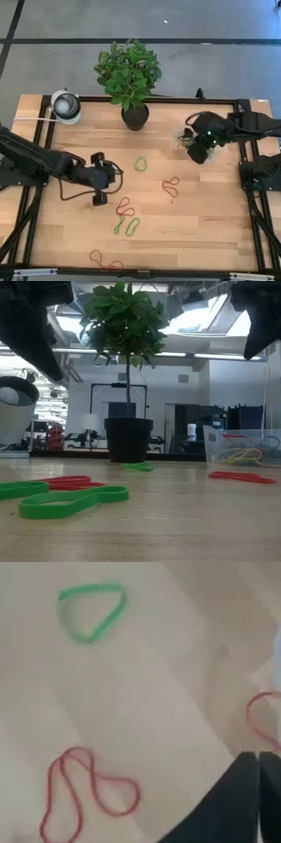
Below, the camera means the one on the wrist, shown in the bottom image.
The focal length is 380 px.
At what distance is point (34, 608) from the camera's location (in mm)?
362

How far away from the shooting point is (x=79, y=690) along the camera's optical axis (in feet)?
1.111

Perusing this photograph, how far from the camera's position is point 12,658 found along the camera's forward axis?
359 millimetres

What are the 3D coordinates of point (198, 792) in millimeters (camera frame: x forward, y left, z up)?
(299, -46, -71)

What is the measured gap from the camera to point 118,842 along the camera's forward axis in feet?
1.012

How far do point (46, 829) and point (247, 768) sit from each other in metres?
0.272

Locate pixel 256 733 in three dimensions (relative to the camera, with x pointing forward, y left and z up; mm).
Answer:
(295, -92, -25)

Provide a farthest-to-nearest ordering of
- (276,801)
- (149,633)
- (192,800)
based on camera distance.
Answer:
1. (149,633)
2. (192,800)
3. (276,801)

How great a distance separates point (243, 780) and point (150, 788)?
237 millimetres

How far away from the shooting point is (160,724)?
31.6cm

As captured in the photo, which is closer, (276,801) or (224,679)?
(276,801)

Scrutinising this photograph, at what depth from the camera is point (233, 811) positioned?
65mm

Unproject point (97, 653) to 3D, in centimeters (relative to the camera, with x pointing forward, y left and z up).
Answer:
(34.0, 3.5, 4.2)

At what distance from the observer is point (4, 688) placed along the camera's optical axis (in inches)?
13.99

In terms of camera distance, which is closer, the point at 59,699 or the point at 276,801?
the point at 276,801

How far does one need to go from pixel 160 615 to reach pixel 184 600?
0.025m

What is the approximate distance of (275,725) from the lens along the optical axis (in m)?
0.293

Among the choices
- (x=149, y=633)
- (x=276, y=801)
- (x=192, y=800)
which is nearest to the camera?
(x=276, y=801)

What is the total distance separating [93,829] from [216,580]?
230 mm

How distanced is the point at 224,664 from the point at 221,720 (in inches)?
1.86

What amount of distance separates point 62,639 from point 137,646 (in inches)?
2.64

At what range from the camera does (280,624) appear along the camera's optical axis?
0.305 m

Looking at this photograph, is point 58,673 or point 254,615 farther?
point 58,673
